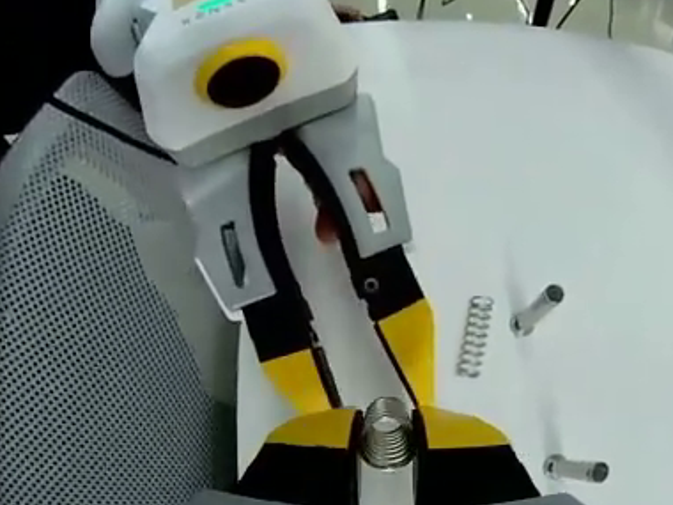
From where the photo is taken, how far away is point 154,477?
0.588 feet

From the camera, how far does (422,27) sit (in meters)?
0.406

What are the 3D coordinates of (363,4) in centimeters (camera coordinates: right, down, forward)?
(13.0, -148.9, 190.4)

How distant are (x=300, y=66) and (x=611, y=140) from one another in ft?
1.143

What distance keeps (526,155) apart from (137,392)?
348mm

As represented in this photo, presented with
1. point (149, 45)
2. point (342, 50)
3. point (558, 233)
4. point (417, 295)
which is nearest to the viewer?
point (149, 45)

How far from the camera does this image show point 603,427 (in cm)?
18.2

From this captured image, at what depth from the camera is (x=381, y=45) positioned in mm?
390

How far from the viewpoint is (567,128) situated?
0.304m

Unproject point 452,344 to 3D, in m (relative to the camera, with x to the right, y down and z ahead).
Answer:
(0.073, 0.059, 0.227)

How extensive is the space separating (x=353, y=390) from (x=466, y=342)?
0.078 meters

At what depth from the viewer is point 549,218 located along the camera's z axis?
0.854ft

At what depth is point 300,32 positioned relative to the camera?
89 millimetres

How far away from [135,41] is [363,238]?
0.353 feet

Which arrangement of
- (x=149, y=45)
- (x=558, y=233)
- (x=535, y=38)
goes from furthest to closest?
(x=535, y=38), (x=558, y=233), (x=149, y=45)

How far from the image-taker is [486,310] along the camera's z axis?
23.3 cm

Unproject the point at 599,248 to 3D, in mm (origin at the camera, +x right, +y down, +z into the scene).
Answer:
(204, -2, 242)

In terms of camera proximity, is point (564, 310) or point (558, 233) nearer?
point (564, 310)

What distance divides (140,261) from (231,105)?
15.3cm

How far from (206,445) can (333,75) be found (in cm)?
24.1

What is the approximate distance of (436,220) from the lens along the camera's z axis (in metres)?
0.271

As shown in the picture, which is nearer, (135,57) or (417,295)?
(135,57)
